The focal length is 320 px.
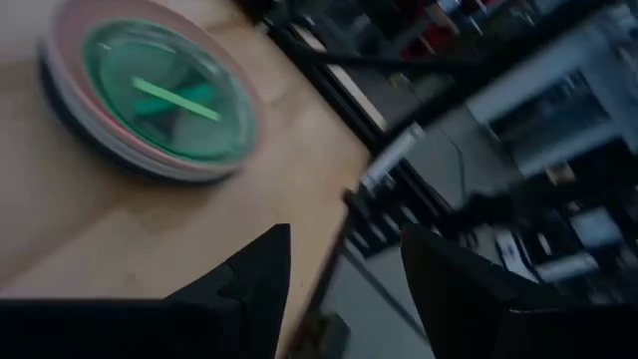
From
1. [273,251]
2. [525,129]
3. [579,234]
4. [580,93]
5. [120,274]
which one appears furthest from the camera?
[525,129]

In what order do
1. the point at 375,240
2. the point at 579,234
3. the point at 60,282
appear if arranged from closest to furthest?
the point at 60,282 → the point at 375,240 → the point at 579,234

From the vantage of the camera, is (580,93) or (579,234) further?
(580,93)

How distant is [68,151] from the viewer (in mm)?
254

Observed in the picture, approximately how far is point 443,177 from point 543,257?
137.8 centimetres

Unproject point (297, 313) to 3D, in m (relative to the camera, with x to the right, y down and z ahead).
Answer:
(-0.025, 0.136, 0.333)

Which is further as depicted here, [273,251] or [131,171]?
[131,171]

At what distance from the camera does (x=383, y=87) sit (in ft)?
12.27

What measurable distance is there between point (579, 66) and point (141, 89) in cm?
594.2

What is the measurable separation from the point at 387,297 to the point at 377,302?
12.3 cm

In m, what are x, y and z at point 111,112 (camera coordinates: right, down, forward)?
(-0.150, -0.050, 0.228)

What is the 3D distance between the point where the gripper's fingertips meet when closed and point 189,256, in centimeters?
21.9

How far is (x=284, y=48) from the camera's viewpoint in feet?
1.97

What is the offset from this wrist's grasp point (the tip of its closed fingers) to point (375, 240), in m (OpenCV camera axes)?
(0.115, 0.116, 0.638)

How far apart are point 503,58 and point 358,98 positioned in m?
0.31

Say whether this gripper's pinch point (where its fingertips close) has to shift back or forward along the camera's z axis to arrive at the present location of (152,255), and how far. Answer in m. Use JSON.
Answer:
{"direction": "forward", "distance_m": 0.151}

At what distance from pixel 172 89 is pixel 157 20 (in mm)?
79

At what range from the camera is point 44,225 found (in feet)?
0.72

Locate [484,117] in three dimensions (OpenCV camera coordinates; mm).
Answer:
(2756, -1102, 5403)

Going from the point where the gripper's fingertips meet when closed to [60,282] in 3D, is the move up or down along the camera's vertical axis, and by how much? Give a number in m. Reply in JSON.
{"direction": "down", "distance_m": 0.047}

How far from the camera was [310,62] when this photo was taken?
1.987 feet

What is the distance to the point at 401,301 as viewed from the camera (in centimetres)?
206.5

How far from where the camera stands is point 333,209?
18.40 inches

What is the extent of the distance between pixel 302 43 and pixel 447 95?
28.8cm

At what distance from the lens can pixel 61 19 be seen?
23.1 cm

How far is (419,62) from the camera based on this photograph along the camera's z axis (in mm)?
542

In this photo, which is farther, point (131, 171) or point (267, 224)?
point (267, 224)
